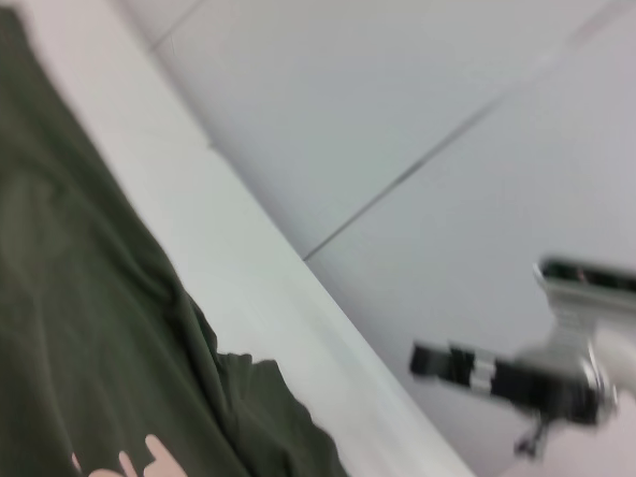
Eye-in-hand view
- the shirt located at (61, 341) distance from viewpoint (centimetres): 36.8
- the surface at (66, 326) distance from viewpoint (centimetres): 38.0
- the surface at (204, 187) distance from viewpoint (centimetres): 74.4
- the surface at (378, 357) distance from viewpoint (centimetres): 83.4
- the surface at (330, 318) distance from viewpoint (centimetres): 78.6
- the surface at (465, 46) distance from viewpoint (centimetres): 81.4
